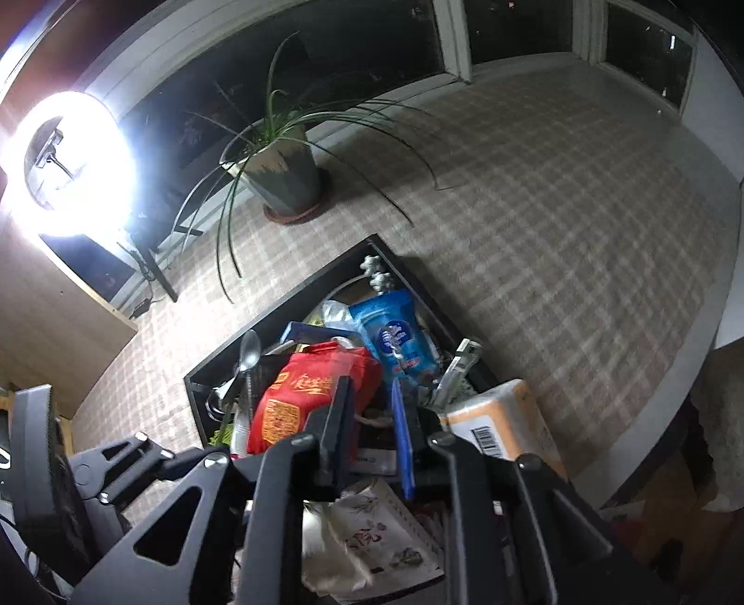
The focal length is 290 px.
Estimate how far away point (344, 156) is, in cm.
47.2
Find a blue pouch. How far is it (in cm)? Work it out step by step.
Location: (391, 312)
Edges: (377, 296), (408, 376)
Span in the image = sqrt((408 - 377)^2 + (376 - 296)^2) = 86 px
True span ≈ 8.4 cm
Depth = focal length * true span / span in the image = 290 * 8.4 / 86 = 28.3 cm
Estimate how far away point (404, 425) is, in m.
0.09
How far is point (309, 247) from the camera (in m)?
0.39
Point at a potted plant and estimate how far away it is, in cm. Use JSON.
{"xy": [269, 156], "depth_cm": 32.4}
